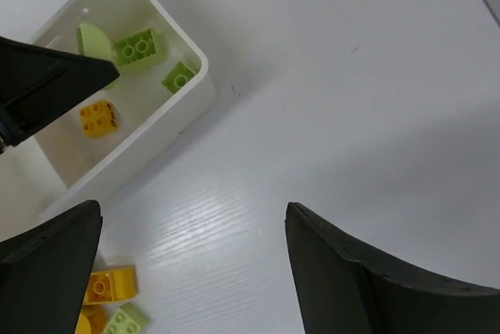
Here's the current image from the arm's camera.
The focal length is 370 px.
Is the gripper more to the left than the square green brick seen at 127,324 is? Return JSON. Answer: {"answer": false}
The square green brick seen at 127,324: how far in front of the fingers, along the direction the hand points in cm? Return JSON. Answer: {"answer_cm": 3.4}
